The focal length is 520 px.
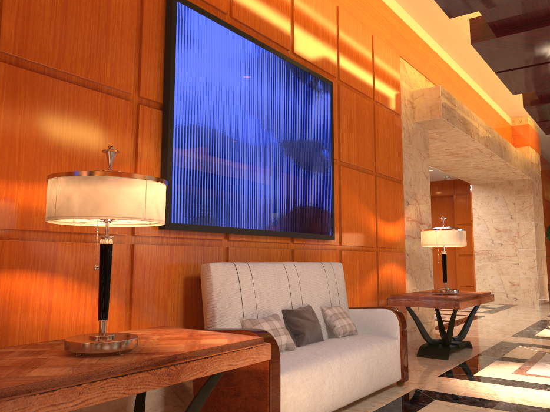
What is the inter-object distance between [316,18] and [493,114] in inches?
274

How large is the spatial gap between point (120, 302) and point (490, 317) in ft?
25.0

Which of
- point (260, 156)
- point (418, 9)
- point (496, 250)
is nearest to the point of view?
point (260, 156)

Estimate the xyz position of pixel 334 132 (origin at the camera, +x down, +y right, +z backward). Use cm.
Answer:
(-69, 56, -486)

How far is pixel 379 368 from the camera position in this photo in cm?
360

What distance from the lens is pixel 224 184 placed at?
3.46m

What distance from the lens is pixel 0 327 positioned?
229 centimetres

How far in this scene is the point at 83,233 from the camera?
267 cm

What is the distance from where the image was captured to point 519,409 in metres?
3.38

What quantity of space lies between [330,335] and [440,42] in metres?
5.50

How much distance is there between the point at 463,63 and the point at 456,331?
4352 mm

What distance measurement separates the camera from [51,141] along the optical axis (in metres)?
2.52

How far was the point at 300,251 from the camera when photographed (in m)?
4.26

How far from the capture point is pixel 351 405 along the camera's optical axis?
3472mm

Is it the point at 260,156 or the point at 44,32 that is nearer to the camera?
the point at 44,32

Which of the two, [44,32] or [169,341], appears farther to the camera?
[44,32]

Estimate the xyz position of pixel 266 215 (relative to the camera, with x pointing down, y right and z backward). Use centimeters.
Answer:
(7, -6, -383)

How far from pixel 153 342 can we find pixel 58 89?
132 cm

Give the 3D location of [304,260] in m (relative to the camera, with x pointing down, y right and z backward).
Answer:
(0.45, 0.25, -4.31)

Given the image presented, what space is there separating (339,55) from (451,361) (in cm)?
313

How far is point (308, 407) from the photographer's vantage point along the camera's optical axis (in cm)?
287

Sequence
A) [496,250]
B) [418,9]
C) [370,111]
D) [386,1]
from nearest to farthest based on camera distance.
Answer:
[370,111] → [386,1] → [418,9] → [496,250]

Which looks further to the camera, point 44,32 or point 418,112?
point 418,112
